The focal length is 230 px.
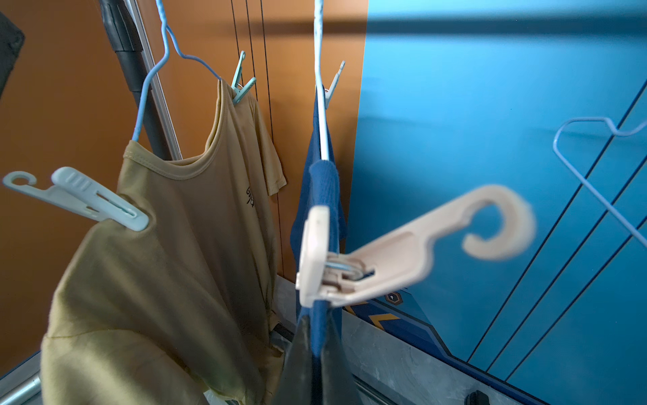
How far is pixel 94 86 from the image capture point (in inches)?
21.59

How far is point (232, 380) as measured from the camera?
1.050 feet

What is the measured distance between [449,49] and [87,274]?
1.443 ft

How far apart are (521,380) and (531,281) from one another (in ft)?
0.839

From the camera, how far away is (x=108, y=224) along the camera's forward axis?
0.157 meters

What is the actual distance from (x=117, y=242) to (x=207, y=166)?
0.129m

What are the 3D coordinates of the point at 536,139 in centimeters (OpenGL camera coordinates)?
(30.0, 7.4, -30.8)

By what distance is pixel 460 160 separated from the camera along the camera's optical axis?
1.190ft

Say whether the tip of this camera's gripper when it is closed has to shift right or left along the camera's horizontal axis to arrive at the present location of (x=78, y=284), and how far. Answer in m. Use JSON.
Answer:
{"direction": "left", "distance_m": 0.149}

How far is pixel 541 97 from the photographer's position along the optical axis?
28.9 centimetres

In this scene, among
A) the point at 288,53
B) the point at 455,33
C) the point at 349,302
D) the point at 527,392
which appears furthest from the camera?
the point at 527,392

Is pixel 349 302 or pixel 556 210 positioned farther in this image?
pixel 556 210

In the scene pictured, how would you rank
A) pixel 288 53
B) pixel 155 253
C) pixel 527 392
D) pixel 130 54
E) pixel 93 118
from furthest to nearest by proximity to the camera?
pixel 93 118
pixel 527 392
pixel 288 53
pixel 130 54
pixel 155 253

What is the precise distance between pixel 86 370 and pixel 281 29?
47.7 cm

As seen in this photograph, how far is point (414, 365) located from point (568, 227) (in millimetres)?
411

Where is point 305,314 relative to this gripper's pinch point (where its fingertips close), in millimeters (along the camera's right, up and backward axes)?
(-5, 7, 5)

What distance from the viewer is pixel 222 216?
0.313 metres

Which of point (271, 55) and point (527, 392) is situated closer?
point (271, 55)

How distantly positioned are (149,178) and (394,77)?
35.2 centimetres

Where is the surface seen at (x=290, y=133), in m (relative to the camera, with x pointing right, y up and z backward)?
(-0.058, 0.132, -0.498)

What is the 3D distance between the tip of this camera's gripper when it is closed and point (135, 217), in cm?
16.0

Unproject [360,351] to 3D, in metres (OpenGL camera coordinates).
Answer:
(0.107, -0.354, -0.559)

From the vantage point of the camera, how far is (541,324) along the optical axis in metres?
0.412

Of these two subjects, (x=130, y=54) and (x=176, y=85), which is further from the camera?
(x=176, y=85)

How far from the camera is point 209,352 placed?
268mm

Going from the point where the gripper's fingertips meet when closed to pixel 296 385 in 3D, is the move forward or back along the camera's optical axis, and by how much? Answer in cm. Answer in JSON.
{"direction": "back", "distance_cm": 3.4}

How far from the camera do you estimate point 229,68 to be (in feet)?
1.652
